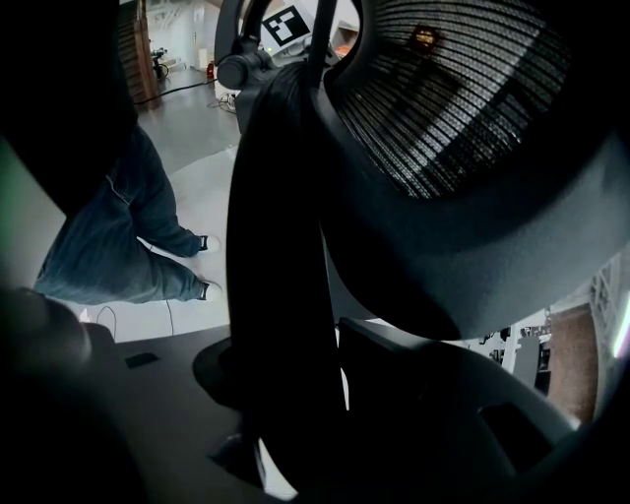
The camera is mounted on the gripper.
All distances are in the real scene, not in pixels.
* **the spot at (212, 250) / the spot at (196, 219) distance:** 286 millimeters.
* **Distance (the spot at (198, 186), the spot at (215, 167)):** 213 millimeters.
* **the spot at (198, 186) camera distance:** 984 millimeters.
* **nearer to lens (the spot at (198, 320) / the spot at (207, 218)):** The spot at (198, 320).
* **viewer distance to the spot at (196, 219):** 945 millimeters.
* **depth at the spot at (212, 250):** 937 millimeters.
